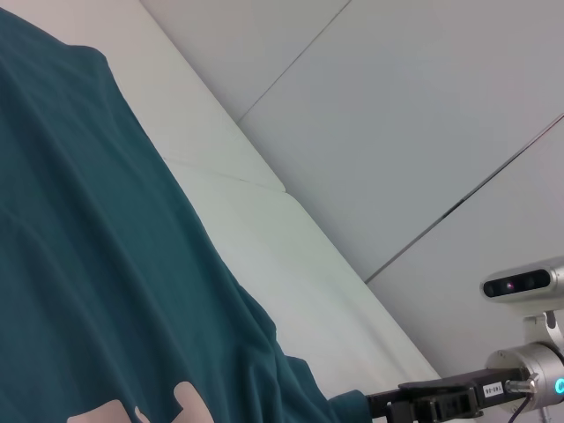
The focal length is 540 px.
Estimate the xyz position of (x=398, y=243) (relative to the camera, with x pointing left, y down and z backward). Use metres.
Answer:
(-0.198, 0.046, -0.870)

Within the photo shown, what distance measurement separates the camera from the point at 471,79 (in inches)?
32.72

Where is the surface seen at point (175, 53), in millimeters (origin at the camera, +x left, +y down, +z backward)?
(194, -312, -1039)

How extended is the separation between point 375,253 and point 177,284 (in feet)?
1.703

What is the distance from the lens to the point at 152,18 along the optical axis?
43.52 inches

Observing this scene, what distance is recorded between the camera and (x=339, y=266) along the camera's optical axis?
0.825 metres

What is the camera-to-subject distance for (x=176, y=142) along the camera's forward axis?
2.230 ft

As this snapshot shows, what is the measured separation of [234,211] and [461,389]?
33.7cm

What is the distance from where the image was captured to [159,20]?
3.732ft

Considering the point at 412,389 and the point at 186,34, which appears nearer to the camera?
the point at 412,389

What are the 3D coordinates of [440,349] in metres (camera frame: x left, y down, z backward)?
(-0.251, 0.207, -0.831)

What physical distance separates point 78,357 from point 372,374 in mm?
392

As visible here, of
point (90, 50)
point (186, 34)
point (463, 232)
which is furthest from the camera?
point (186, 34)

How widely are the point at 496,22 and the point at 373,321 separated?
48.6 centimetres

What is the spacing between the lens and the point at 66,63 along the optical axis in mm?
583

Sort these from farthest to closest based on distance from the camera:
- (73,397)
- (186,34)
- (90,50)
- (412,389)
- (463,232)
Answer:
1. (186,34)
2. (463,232)
3. (90,50)
4. (412,389)
5. (73,397)

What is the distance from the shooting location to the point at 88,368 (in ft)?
0.964

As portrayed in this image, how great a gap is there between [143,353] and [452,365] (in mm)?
616

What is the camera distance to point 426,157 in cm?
85.6

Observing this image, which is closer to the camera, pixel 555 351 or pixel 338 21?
pixel 555 351

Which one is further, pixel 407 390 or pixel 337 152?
pixel 337 152

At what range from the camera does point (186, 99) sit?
86.2 centimetres

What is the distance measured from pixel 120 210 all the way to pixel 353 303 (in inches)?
15.77
